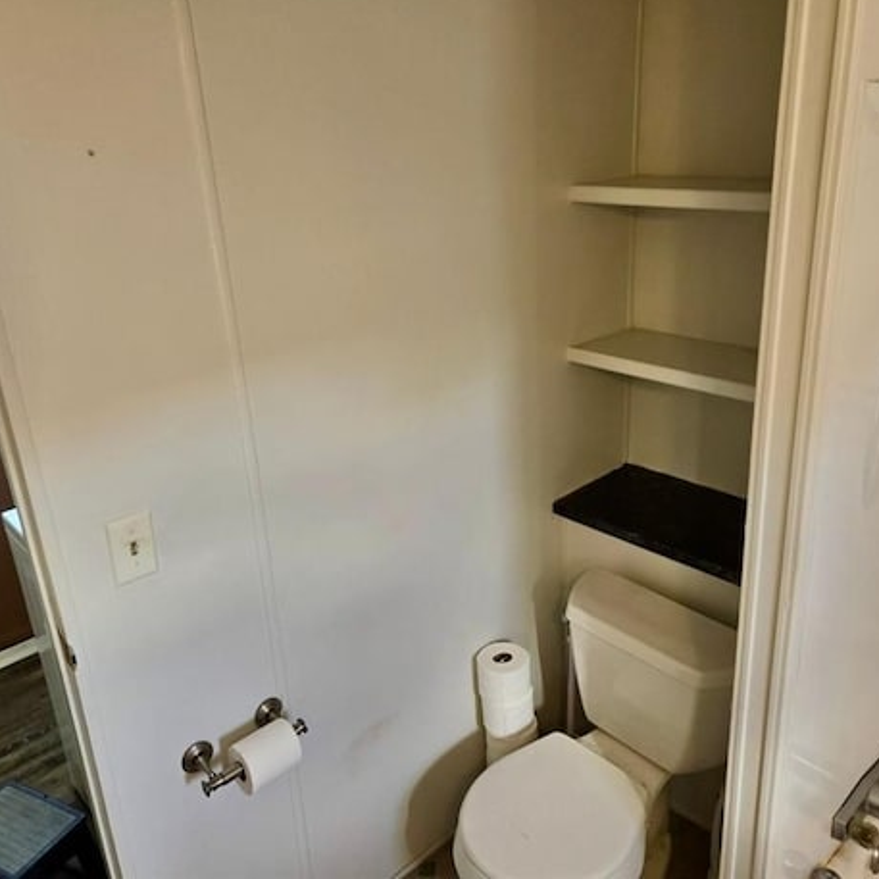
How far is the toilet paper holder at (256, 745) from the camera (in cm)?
143.3
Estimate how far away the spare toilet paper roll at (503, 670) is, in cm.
187.2
